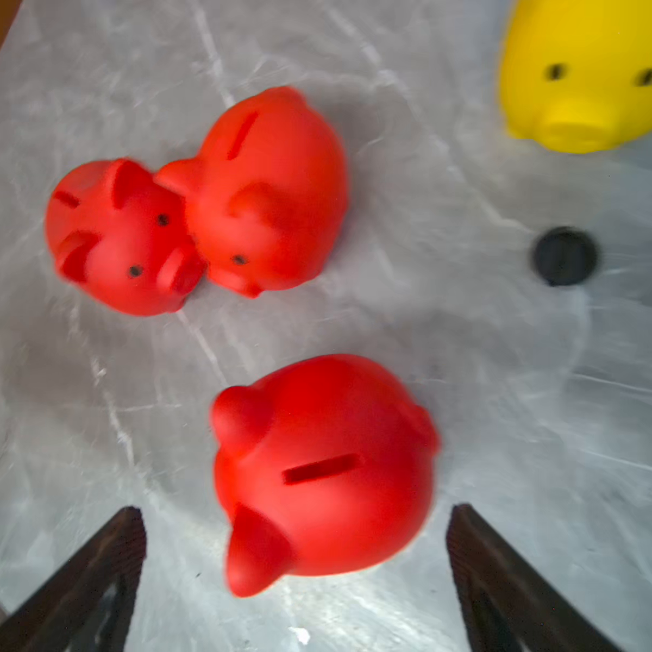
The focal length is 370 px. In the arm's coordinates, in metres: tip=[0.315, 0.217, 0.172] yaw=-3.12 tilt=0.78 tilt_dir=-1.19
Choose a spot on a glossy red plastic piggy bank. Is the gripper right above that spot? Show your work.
Glossy red plastic piggy bank: at (320, 440)
Going straight down, the gripper lands at: (346, 488)
Gap right in the picture ≈ -0.011 m
Gap up in the picture ≈ 0.017 m
Picture right, in the arm's axes = (cos(yaw), sin(yaw)) = (cos(-3.12), sin(-3.12)) = (-1.000, -0.022)
Picture up, in the arm's axes = (-sin(yaw), cos(yaw)) = (0.022, -1.000)
Move = gap right × picture right + gap up × picture up = -0.011 × (-1.000, -0.022) + 0.017 × (0.022, -1.000) = (0.011, -0.017) m
Target = tip + move = (0.315, 0.217) + (0.011, -0.017) = (0.326, 0.200) m
Distance to move = √(0.011² + (-0.017)²) = 0.02025 m
Lined up (within 0.02 m)? 0.02025 ≥ 0.02, so no
